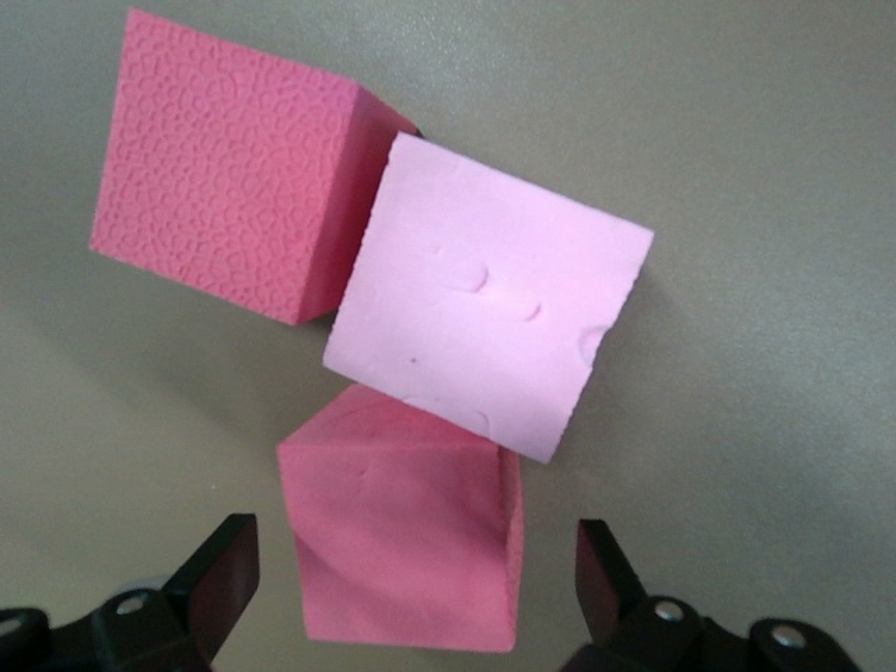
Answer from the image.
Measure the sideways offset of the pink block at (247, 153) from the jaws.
Left 1.5 inches
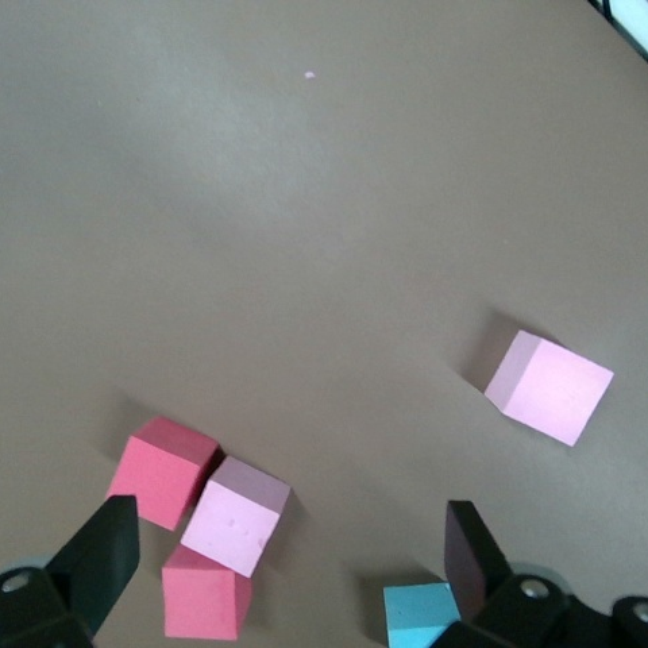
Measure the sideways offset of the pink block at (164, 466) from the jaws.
Left 4.6 inches
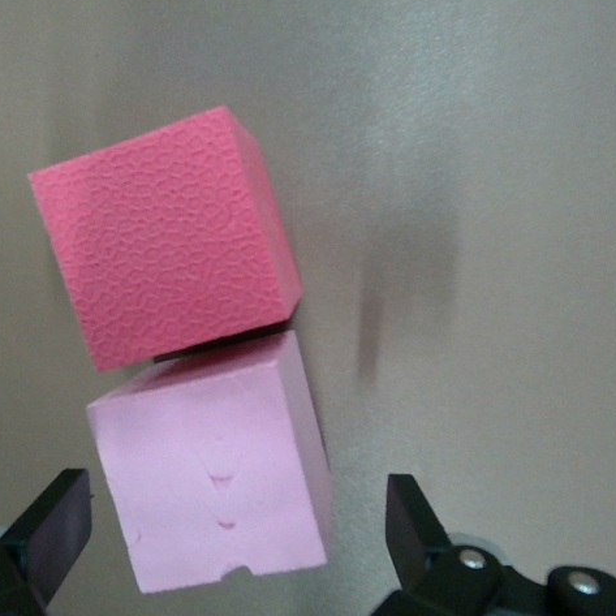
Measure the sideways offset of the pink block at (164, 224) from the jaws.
Left 0.7 inches
